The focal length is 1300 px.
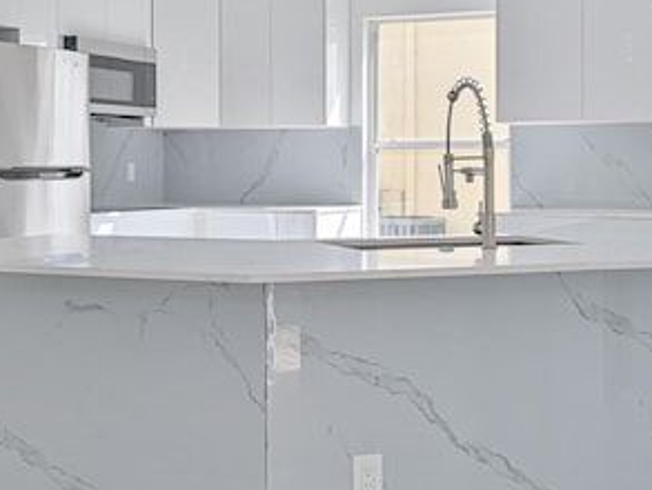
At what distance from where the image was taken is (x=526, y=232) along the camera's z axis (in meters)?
3.91

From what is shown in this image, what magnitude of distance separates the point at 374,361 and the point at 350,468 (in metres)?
0.24

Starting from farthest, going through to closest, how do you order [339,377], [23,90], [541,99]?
1. [541,99]
2. [23,90]
3. [339,377]

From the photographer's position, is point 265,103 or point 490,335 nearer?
point 490,335

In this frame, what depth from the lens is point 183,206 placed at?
7.15m

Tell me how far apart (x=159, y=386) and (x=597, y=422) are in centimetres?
105

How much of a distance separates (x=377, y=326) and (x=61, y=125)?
2.75 m

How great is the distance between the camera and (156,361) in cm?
297

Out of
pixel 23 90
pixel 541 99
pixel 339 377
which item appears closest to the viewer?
pixel 339 377

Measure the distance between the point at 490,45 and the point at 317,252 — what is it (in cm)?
371

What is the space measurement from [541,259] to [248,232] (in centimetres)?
377

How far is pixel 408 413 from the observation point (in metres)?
2.98

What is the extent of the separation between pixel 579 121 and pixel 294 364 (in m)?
3.46

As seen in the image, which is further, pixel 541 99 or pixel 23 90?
pixel 541 99

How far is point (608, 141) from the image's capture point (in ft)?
20.6

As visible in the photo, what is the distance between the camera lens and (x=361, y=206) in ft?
22.3

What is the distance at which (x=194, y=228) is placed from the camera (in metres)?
6.61

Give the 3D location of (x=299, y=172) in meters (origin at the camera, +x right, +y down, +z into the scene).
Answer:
(-0.14, -0.39, 7.01)

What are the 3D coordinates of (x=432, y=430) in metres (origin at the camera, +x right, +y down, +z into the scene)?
(0.25, 0.43, 3.00)

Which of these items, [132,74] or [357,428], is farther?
[132,74]

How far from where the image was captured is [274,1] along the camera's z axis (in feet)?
21.7

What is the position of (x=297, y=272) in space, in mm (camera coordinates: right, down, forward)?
(-59, 56, 2652)

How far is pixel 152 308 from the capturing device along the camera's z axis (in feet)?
9.74
